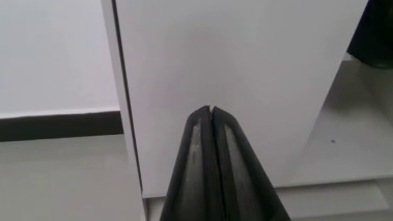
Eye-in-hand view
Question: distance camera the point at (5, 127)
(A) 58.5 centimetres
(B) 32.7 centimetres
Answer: A

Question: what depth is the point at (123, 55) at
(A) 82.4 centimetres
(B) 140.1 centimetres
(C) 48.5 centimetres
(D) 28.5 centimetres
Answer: D

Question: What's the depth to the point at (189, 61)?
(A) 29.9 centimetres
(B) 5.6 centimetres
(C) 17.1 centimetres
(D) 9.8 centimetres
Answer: A

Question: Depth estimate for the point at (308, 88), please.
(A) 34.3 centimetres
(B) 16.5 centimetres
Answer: A

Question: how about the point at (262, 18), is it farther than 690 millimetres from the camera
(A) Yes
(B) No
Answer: B

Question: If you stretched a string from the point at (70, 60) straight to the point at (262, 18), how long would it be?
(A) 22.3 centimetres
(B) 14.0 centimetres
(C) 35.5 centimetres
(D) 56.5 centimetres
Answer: C

